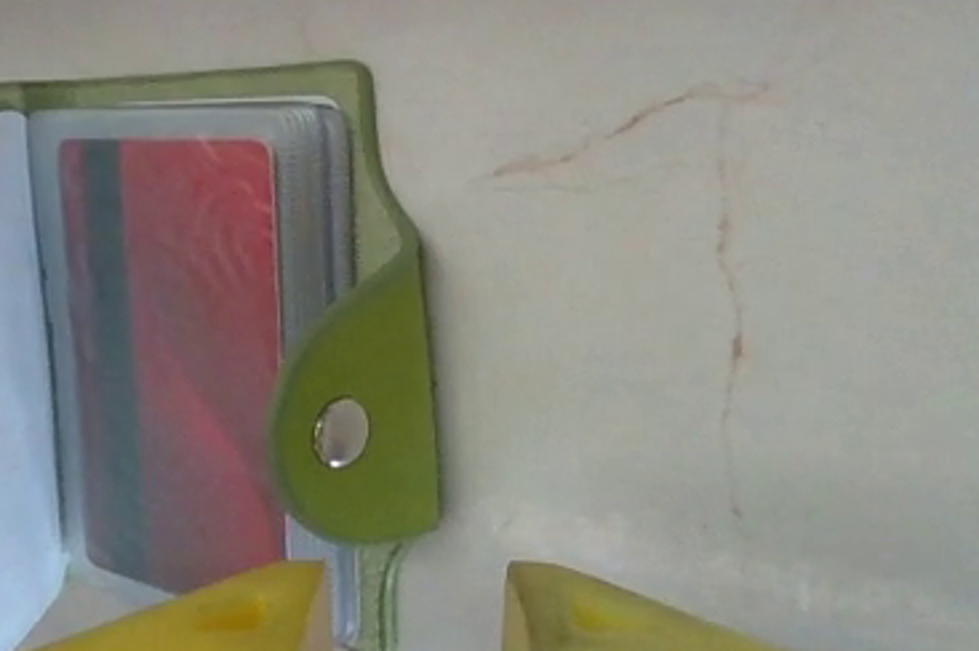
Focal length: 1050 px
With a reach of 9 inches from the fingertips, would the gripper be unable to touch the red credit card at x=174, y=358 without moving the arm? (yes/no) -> No.
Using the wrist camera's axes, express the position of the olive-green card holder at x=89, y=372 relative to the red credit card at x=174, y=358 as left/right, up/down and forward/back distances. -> Left: 0.8 inches, down: 0.2 inches and forward: 0.6 inches.
